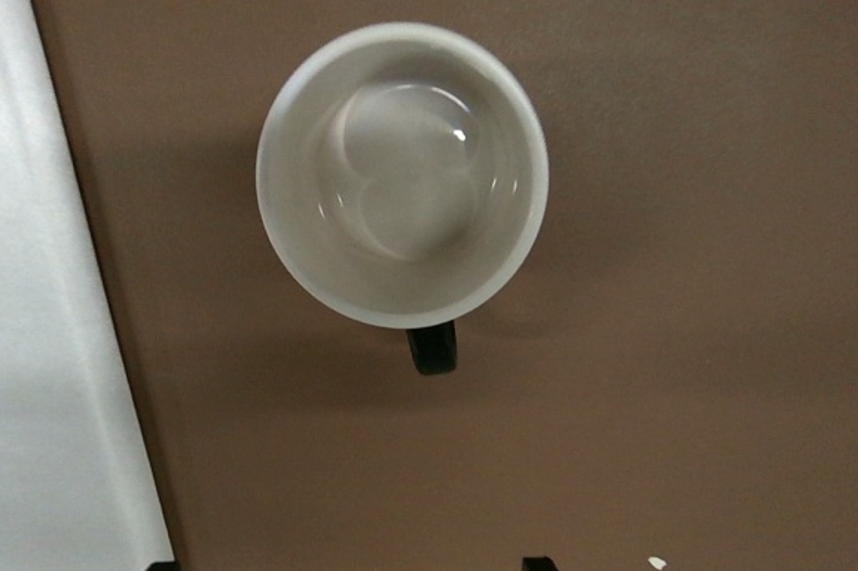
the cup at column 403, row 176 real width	105 mm
